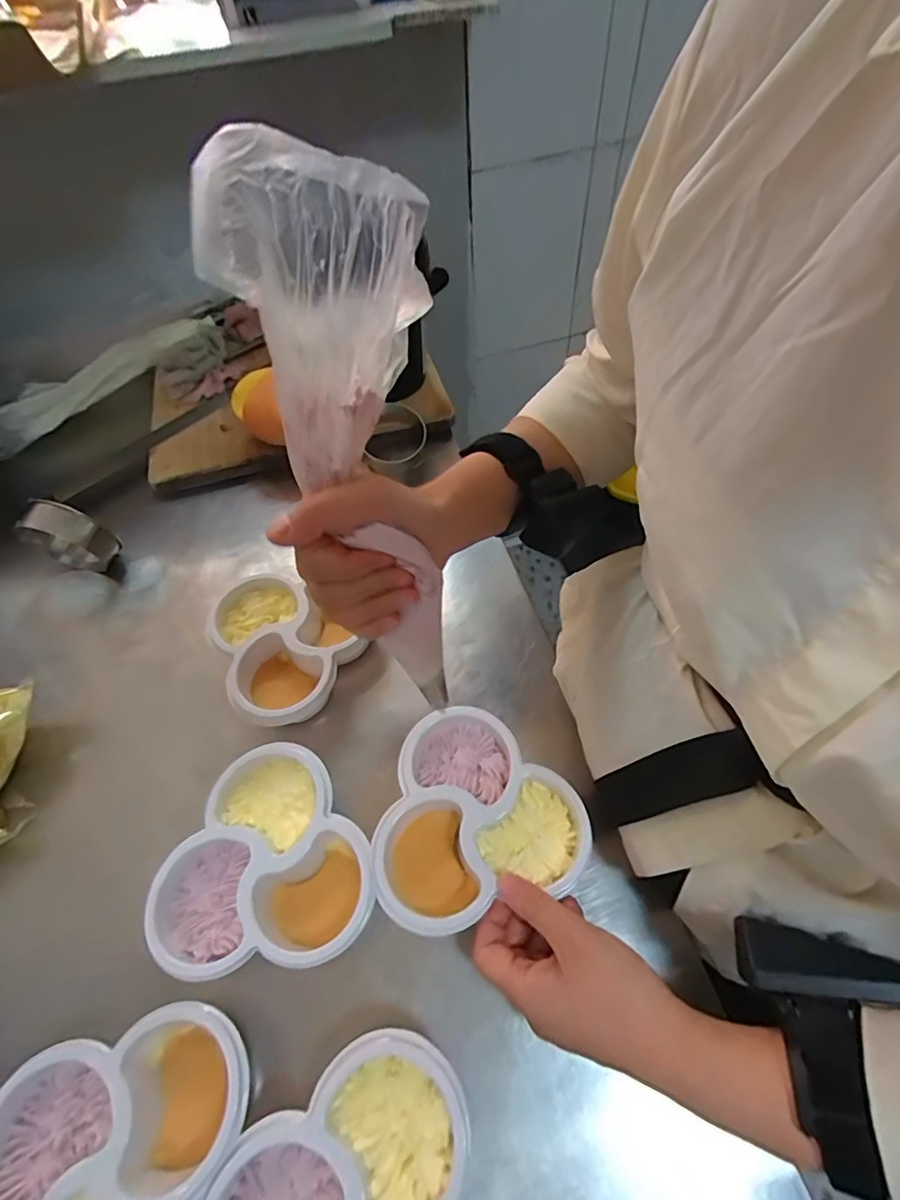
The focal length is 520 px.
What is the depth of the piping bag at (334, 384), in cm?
28.5
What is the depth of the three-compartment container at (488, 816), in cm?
36.8
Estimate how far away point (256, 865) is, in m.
0.341
